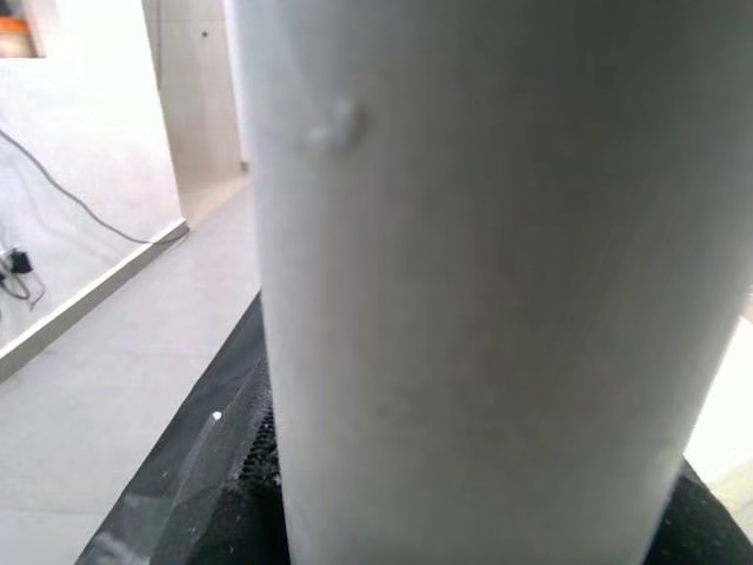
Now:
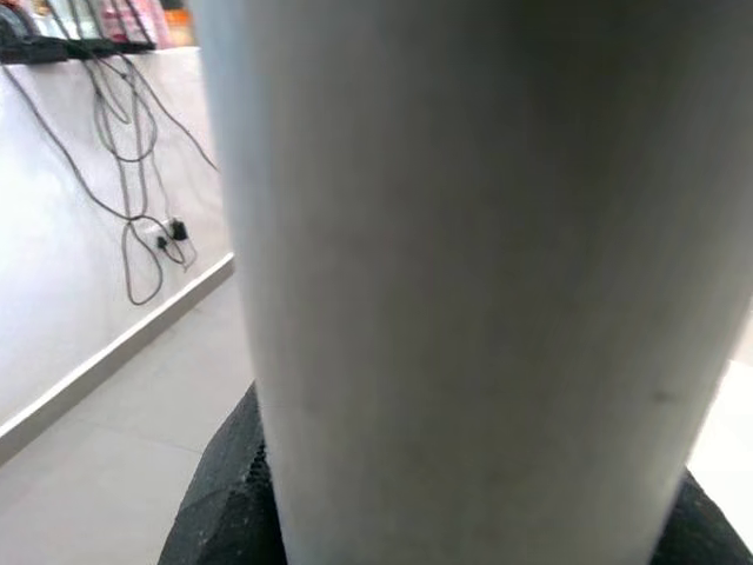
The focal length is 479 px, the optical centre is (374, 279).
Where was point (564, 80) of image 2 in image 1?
out of view
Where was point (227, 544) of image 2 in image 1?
on the gripper
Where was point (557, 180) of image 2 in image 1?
out of view
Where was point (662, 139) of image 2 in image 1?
out of view
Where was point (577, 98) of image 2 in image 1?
out of view
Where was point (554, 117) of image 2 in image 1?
out of view
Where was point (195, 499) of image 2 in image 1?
on the gripper
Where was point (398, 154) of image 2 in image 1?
out of view
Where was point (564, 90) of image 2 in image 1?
out of view
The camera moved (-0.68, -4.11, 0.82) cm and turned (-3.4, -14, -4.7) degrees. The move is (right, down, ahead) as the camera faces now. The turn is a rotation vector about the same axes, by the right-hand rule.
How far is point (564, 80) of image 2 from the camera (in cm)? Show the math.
In image 1: out of view, so can't triangulate
Depth by eye ≈ 4.0 cm
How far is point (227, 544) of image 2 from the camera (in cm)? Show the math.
In image 1: it moves with the camera, so can't triangulate
Depth by eye ≈ 5.8 cm
